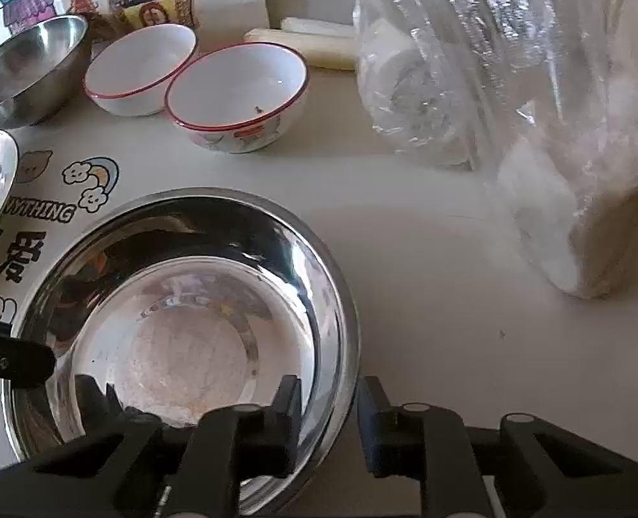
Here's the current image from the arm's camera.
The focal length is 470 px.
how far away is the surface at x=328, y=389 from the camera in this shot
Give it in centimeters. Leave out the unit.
15.9
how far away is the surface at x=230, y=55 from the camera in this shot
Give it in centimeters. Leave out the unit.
29.8
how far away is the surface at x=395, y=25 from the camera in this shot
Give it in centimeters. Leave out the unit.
21.5
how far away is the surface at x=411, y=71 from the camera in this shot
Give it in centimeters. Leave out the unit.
22.8
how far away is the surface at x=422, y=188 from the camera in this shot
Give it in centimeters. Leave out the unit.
26.1
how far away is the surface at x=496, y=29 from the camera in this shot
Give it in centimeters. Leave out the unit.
19.1
